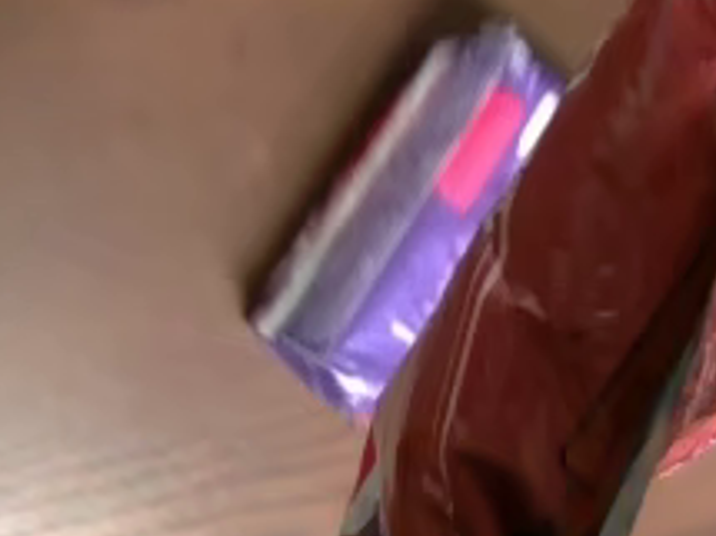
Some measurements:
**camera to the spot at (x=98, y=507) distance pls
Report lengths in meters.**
0.345m.

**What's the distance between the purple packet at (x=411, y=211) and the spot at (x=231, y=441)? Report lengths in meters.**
0.101m.

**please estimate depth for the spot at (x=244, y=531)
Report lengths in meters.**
0.365m.

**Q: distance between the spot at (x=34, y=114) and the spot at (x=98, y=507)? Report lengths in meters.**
0.120m.

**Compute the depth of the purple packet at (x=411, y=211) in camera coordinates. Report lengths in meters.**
0.317m.

